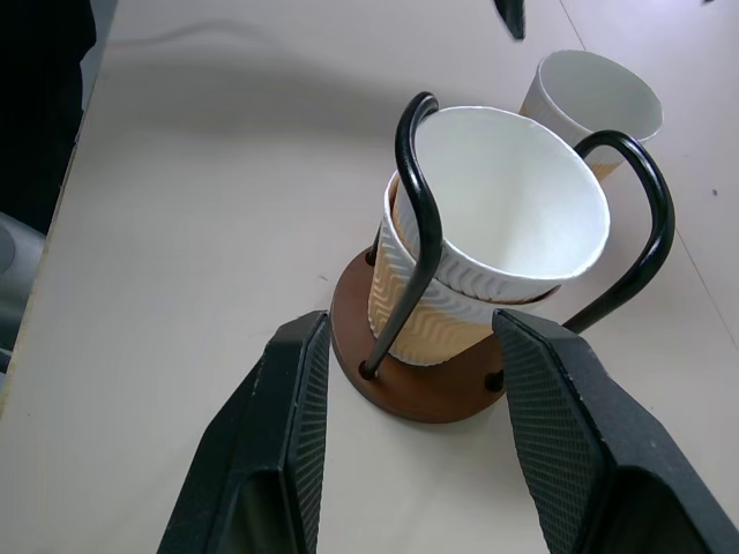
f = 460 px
### depth check: the surface at 283,395 vs the holder at 417,387, which is farther
[A] the surface at 283,395
[B] the holder at 417,387
B

### depth check: the surface at 159,379 vs the surface at 508,141, which is farther
[A] the surface at 159,379
[B] the surface at 508,141
A

### depth check: the surface at 529,406 vs the surface at 270,281, which is farther
[A] the surface at 270,281
[B] the surface at 529,406
A

### depth check: the surface at 452,292 vs the surface at 576,373, which is farther
[A] the surface at 452,292
[B] the surface at 576,373
A

### Estimate the distance that separates the holder at 417,387 and the surface at 452,292.
[A] 4 cm
[B] 9 cm
[C] 18 cm
[D] 2 cm
B

### Determine the distance from the surface at 283,395 to the surface at 159,379.
[A] 17 cm
[B] 9 cm
A

### Estimate how far the surface at 529,406 lies from the surface at 508,141 in the physical scene.
[A] 2 cm
[B] 4 cm
[C] 7 cm
[D] 12 cm
D

### Q: distance between the surface at 270,281 and the surface at 576,373?
[A] 19 cm
[B] 41 cm
[C] 85 cm
A

